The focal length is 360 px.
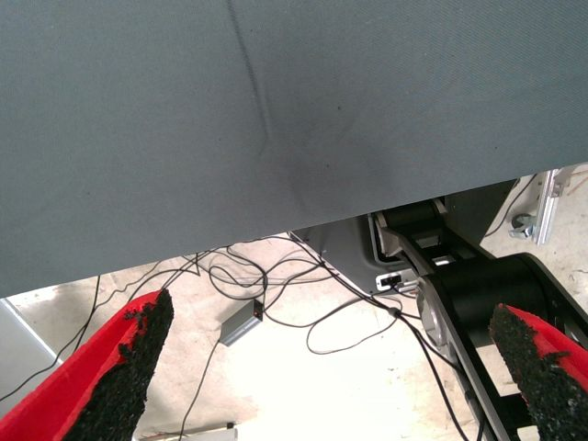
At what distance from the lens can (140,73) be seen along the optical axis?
196mm

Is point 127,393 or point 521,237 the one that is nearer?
point 127,393

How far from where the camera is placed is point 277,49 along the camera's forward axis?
195 mm

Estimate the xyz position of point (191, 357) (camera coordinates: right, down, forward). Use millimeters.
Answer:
(-461, 568, 1511)

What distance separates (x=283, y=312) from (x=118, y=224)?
1.220m

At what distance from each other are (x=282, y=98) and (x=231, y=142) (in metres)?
0.041

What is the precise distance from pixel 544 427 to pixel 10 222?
0.976ft

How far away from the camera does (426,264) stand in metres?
0.637

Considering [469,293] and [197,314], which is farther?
[197,314]

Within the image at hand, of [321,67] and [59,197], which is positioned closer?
[321,67]

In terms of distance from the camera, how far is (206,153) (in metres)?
0.223

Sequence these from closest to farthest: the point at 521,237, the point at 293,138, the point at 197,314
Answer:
the point at 293,138 < the point at 521,237 < the point at 197,314

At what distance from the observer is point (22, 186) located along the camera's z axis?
224mm

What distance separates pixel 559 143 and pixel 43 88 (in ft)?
1.053

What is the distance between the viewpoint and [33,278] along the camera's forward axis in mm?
260

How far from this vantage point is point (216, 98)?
8.12 inches

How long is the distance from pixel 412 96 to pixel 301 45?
0.240 feet

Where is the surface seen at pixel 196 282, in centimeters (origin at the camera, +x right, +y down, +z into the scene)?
(-37.9, 21.3, 130.2)

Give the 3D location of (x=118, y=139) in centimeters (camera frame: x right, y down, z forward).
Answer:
(-11.0, -5.1, 21.4)

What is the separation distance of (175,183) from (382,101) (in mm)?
140

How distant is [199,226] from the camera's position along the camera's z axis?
249mm

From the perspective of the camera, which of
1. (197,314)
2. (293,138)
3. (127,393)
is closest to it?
(127,393)

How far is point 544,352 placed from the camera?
7.7cm
